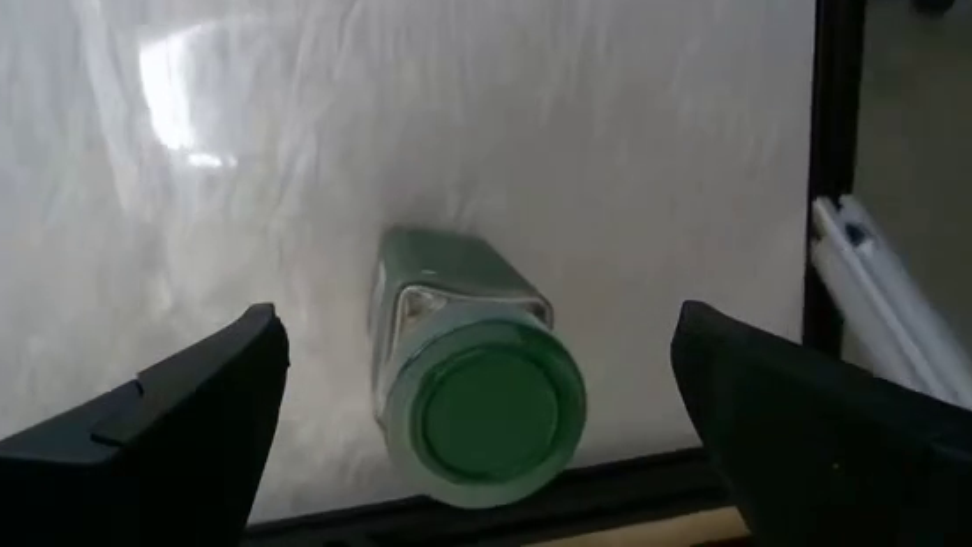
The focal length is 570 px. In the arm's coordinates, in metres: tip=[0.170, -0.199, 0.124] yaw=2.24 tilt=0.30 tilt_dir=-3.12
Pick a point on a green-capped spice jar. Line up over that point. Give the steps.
Green-capped spice jar: pixel (473, 380)
Going straight down, the gripper lands at: (442, 298)
Offset right in the picture ≈ 0.006 m
Offset up in the picture ≈ -0.019 m
Picture right, in the arm's axes = (cos(yaw), sin(yaw)) = (cos(2.24), sin(2.24)) = (-0.620, 0.784)
Picture up, in the arm's axes = (-sin(yaw), cos(yaw)) = (-0.784, -0.620)
Move = offset right × picture right + offset up × picture up = 0.006 × (-0.620, 0.784) + (-0.019) × (-0.784, -0.620) = (0.011, 0.016) m
New position = tip + move = (0.170, -0.199) + (0.011, 0.016) = (0.181, -0.183) m
Distance to move = √(0.011² + 0.016²) = 0.019 m
Lined up before the move (within 0.02 m)? 0.019 < 0.02, so yes
